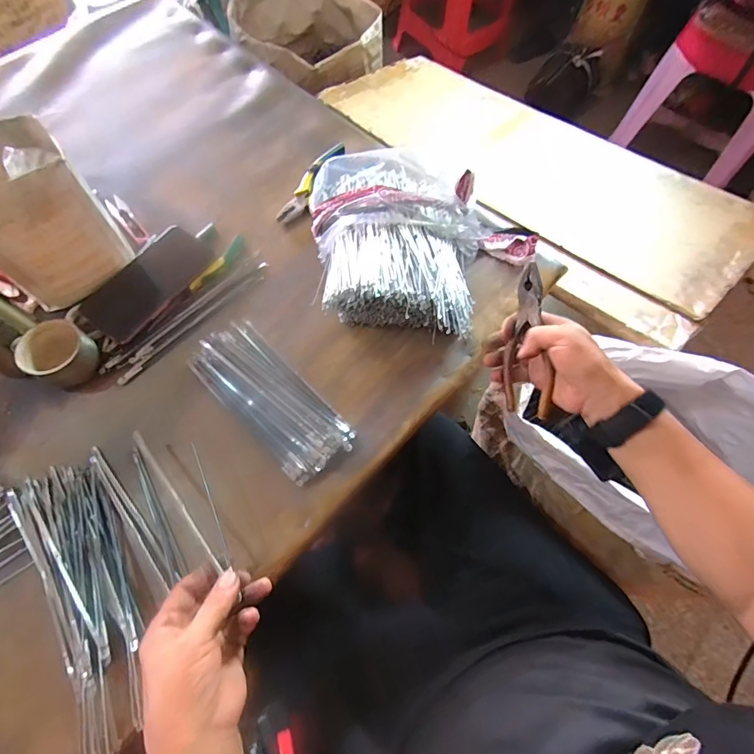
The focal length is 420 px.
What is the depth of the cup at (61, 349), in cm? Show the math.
Edges: (13, 354), (99, 354)
Real span ≈ 9.2 cm
Apparent span = 99 − 13 = 86 px
Distance = focal length × real span ÷ apparent span = 420 × 9.2 ÷ 86 = 44.9 cm
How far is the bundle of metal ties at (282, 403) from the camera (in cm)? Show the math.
Edges: (210, 334), (330, 465)
Real span ≈ 18.9 cm
Apparent span = √((330 − 210)² + (465 − 334)²) = 178 px
Distance = focal length × real span ÷ apparent span = 420 × 18.9 ÷ 178 = 44.6 cm
